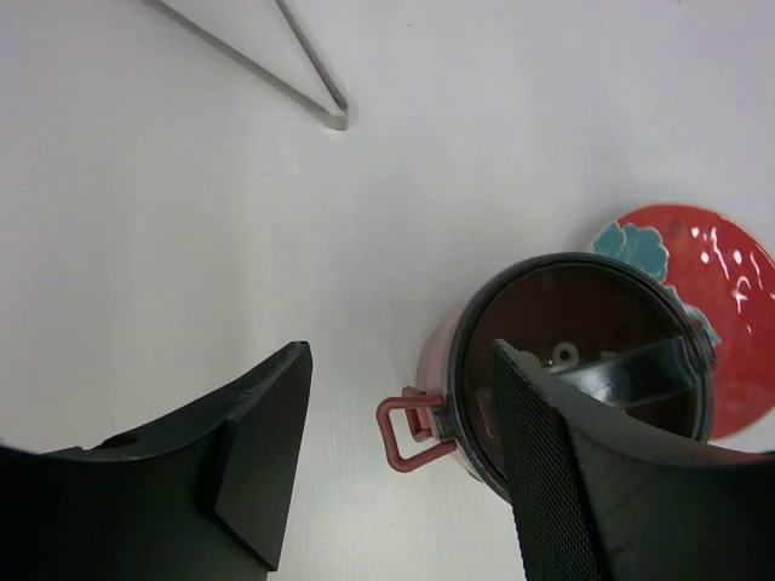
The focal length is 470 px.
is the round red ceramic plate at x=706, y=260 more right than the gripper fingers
yes

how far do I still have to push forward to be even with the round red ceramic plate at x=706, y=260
0.229m

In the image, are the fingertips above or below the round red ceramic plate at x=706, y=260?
below

